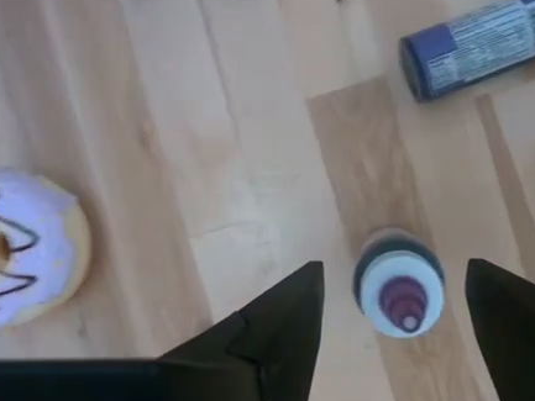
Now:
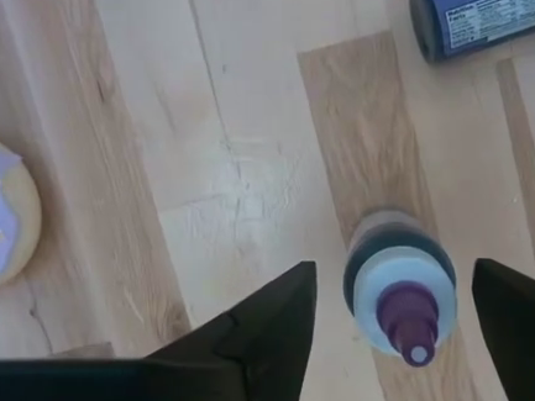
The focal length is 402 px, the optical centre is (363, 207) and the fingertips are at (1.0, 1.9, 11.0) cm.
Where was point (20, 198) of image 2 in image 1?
[75, 231]
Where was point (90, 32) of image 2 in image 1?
[133, 89]
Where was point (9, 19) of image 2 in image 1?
[68, 83]
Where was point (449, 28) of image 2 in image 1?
[431, 74]
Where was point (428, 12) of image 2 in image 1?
[413, 62]
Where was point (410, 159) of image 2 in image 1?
[407, 184]
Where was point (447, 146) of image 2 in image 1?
[439, 170]
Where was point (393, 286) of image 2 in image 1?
[395, 280]
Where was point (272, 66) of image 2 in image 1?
[285, 110]
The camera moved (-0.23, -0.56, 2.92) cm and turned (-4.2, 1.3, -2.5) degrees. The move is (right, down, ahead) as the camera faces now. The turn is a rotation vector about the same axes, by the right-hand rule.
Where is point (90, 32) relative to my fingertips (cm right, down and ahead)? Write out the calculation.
Match in image 1: (133, 89)
Lens distortion: small
Without the rotation = (133, 89) rotated by (4.2, -1.3, 2.5) degrees = (121, 44)
Parallax in x = 121 - 90 = 31 px
Pixels from centre = 121 - 363 = -242 px
Depth = (focal length * move right - pixels from centre * move ahead) / parallax = (402 * (-0.23) - (-242) * 2.92) / 31 = (-92.46 - (-706.64)) / 31 = 614.18 / 31 = 19.8 cm
Right of the camera: about -13.6 cm
Down from the camera: about -8.8 cm
From the fingertips = (right, down, depth) - fingertips = (-13.6, -8.8, 19.8) - (1.0, 1.9, 11.0) = (-14.6, -10.7, 8.8) cm
Between the fingers? no
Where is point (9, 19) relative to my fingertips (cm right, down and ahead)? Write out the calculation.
Match in image 1: (68, 83)
Lens distortion: small
Without the rotation = (68, 83) rotated by (4.2, -1.3, 2.5) degrees = (52, 34)
Parallax in x = 52 - 9 = 43 px
Pixels from centre = 52 - 363 = -311 px
Depth = (focal length * move right - pixels from centre * move ahead) / parallax = (402 * (-0.23) - (-311) * 2.92) / 43 = (-92.46 - (-908.12)) / 43 = 815.66 / 43 = 19.0 cm
Right of the camera: about -17.0 cm
Down from the camera: about -9.0 cm
From the fingertips = (right, down, depth) - fingertips = (-17.0, -9.0, 19.0) - (1.0, 1.9, 11.0) = (-18.0, -10.9, 8.0) cm
Between the fingers? no
